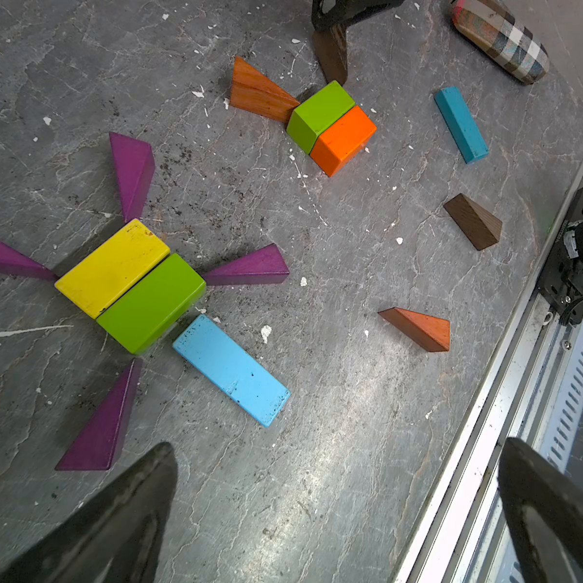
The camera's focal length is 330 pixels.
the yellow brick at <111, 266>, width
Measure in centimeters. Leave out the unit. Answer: 3.1
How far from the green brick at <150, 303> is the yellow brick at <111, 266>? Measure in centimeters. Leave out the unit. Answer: 3.1
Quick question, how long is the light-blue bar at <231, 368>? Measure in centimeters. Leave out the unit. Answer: 8.6
